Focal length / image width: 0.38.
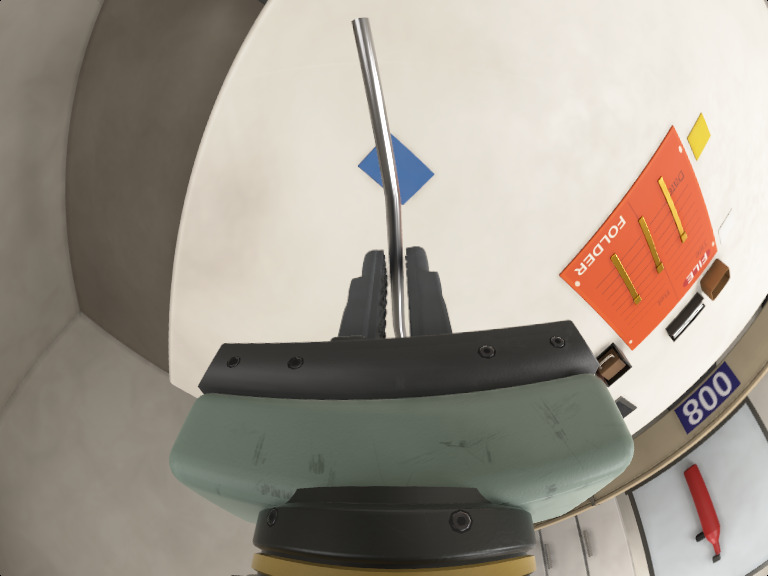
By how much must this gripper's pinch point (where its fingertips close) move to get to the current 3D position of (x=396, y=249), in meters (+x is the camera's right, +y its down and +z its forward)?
(0.000, -0.006, -0.014)

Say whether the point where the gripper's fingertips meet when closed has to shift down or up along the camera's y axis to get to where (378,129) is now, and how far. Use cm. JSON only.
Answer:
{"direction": "up", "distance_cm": 5.7}

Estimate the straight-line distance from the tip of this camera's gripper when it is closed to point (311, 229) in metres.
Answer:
0.267

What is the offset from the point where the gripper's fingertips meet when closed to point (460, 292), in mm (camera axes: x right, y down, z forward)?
(115, 21, 286)

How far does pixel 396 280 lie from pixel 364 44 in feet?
0.399

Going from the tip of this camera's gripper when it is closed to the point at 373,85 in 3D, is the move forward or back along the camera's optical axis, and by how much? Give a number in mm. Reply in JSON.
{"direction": "back", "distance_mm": 59}

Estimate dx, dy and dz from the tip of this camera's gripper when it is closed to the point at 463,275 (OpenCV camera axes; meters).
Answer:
(0.115, -0.005, 0.268)

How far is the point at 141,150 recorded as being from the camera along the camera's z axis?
97.5 centimetres

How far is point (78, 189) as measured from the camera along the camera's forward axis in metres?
1.035

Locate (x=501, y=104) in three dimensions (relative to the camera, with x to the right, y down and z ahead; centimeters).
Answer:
(14.7, -23.0, 29.1)

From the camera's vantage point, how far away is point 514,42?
0.788 feet

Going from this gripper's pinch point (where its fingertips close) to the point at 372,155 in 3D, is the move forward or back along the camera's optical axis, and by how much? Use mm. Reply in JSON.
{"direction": "forward", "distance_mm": 172}

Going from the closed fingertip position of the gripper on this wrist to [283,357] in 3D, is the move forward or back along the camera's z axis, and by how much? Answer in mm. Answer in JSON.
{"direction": "back", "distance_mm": 87}

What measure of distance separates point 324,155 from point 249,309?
303 millimetres

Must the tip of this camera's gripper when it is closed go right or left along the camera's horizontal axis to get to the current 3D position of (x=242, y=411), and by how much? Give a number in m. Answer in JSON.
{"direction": "left", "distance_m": 0.041}

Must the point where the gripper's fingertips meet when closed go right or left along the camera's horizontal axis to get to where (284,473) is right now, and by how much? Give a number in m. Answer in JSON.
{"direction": "left", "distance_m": 0.026}

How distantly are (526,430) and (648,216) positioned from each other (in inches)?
21.63

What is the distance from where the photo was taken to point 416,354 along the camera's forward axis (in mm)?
72

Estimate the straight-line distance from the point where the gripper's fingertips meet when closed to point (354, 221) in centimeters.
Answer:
24.3

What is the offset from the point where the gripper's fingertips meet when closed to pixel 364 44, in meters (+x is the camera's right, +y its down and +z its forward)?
(-0.015, -0.091, -0.070)
